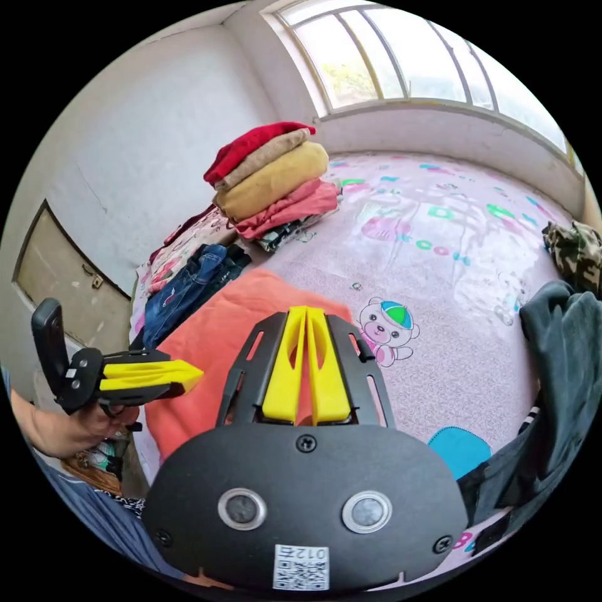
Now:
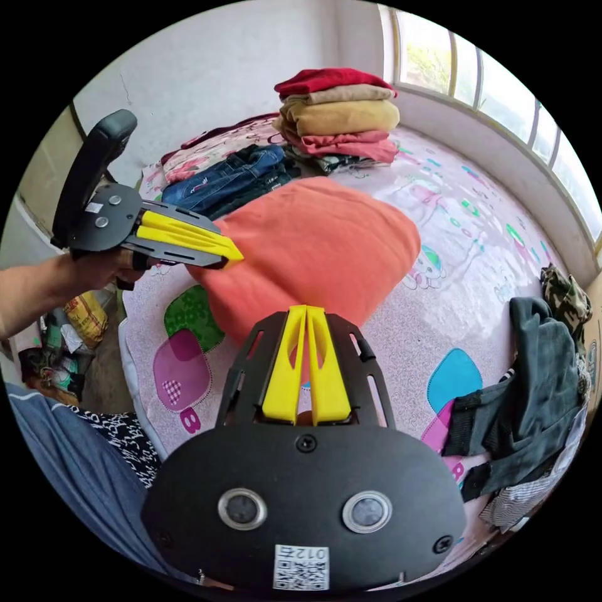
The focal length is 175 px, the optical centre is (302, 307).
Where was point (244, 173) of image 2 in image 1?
[193, 284]
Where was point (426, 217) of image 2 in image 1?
[387, 259]
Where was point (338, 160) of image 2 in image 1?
[277, 234]
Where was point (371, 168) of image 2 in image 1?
[319, 222]
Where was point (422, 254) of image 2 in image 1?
[383, 317]
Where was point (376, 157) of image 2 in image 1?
[317, 210]
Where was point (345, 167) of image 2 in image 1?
[290, 235]
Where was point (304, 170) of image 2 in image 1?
[254, 254]
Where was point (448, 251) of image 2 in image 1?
[419, 294]
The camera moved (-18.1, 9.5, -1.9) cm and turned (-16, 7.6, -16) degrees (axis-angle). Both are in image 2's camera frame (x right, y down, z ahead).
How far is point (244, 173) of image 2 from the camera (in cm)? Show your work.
Same point in image 1: (193, 284)
Lens distortion: too large to triangulate
Depth by eye ≈ 40.3 cm
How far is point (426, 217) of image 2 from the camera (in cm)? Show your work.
Same point in image 1: (387, 259)
Lens distortion: too large to triangulate
Depth by eye ≈ 42.8 cm
